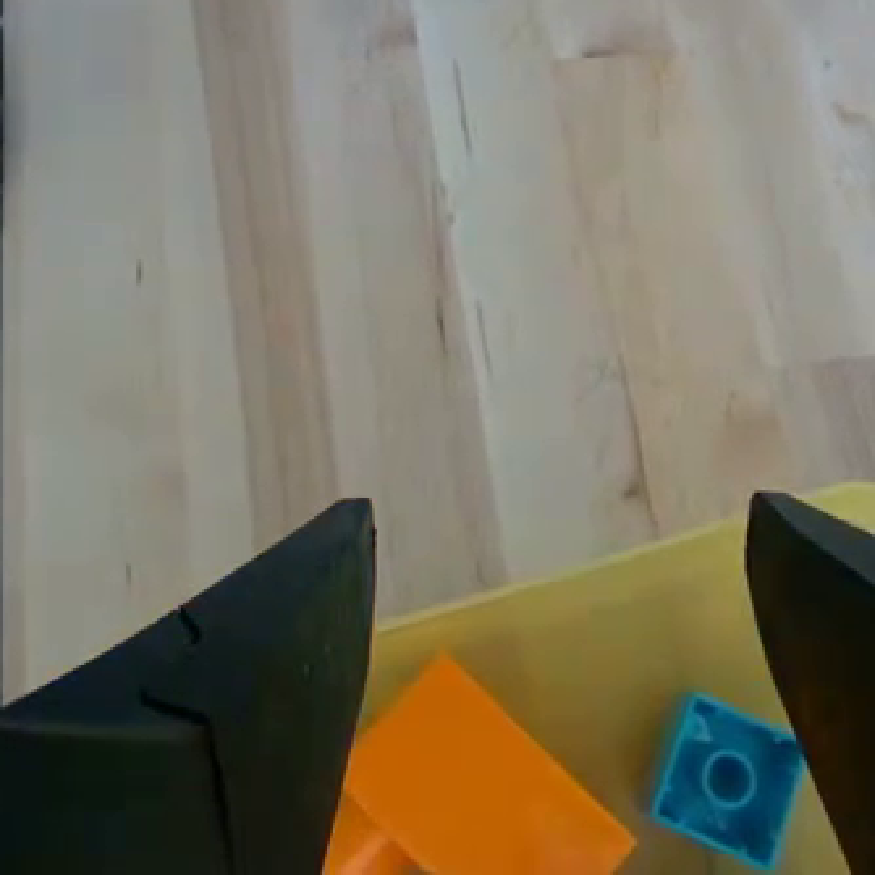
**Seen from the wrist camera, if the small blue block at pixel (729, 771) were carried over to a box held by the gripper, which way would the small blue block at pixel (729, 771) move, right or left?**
left

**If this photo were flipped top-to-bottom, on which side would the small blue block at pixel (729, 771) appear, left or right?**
right

